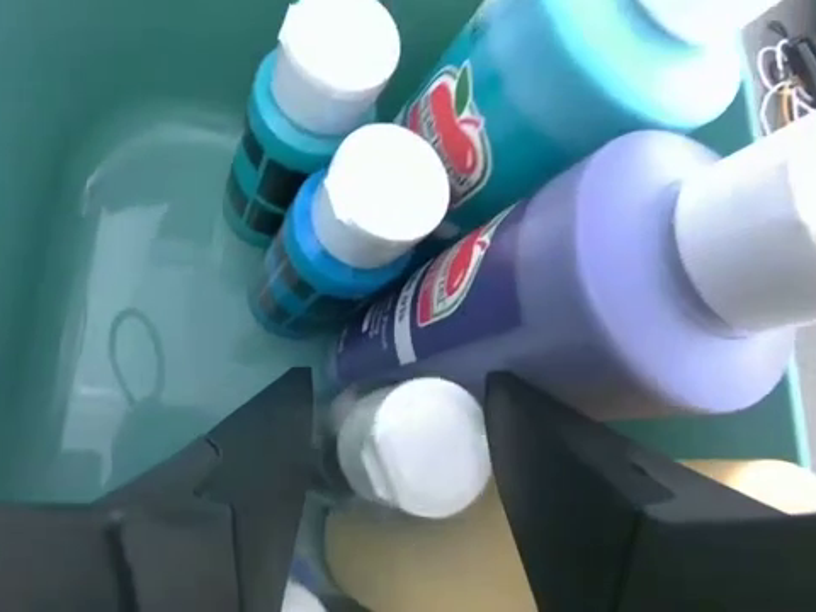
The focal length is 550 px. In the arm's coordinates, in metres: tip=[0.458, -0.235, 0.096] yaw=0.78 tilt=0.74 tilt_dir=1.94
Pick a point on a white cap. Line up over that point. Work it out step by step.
White cap: pixel (791, 209)
Where the gripper would land: (407, 403)
Gap right in the image: about 0.024 m
Gap up in the image: about 0.017 m
Image right, in the arm's axes = (cos(yaw), sin(yaw)) = (cos(0.78), sin(0.78)) = (0.711, 0.703)
Image up, in the arm's axes = (-sin(yaw), cos(yaw)) = (-0.703, 0.711)
Move = gap right * image right + gap up * image up = 0.024 * (0.711, 0.703) + 0.017 * (-0.703, 0.711) = (0.005, 0.029) m
New position = tip + move = (0.458, -0.235) + (0.005, 0.029) = (0.463, -0.206) m
Length of the move = sqrt(0.005^2 + 0.029^2) = 0.029 m
Lined up already (within 0.02 m)? 0.029 >= 0.02, so no
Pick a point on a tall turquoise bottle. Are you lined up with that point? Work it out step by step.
Tall turquoise bottle: pixel (565, 73)
Where the gripper would land: (407, 403)
Gap right in the image: about 0.019 m
Gap up in the image: about 0.059 m
Image right, in the arm's axes = (cos(yaw), sin(yaw)) = (cos(0.78), sin(0.78)) = (0.711, 0.703)
Image up, in the arm's axes = (-sin(yaw), cos(yaw)) = (-0.703, 0.711)
Move = gap right * image right + gap up * image up = 0.019 * (0.711, 0.703) + 0.059 * (-0.703, 0.711) = (-0.028, 0.055) m
New position = tip + move = (0.458, -0.235) + (-0.028, 0.055) = (0.430, -0.180) m
Length of the move = sqrt((-0.028)^2 + 0.055^2) = 0.062 m
Lined up (within 0.02 m)? 0.062 >= 0.02, so no
